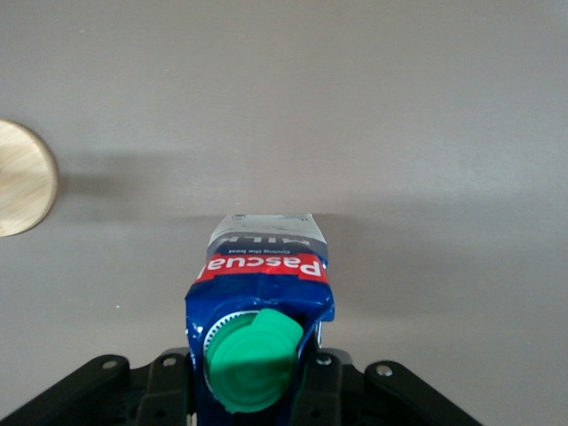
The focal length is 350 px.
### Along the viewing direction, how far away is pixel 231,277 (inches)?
5.1

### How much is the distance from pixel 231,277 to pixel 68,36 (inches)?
14.6

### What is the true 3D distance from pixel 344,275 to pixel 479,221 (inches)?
6.4

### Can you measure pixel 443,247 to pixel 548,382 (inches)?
8.2

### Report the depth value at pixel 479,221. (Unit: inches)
15.1

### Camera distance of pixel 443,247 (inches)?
15.2

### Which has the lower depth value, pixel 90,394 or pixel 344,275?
pixel 90,394

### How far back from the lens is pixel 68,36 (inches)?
14.0

